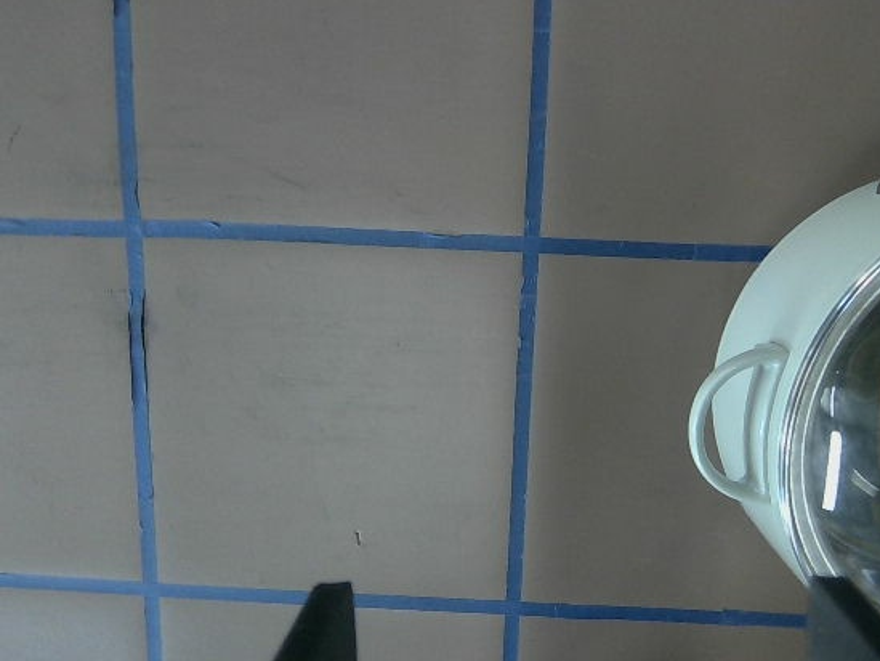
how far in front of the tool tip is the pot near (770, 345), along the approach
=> 0.183 metres
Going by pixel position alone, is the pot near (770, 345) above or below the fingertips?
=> above
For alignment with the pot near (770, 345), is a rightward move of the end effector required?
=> yes
